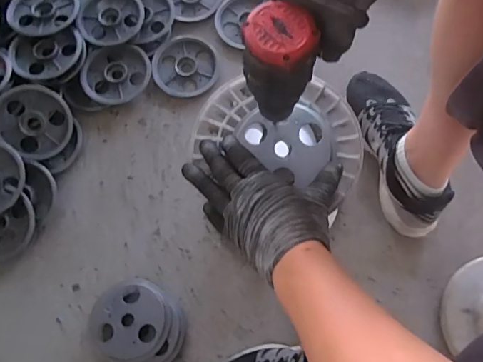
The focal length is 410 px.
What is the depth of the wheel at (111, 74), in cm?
75.5
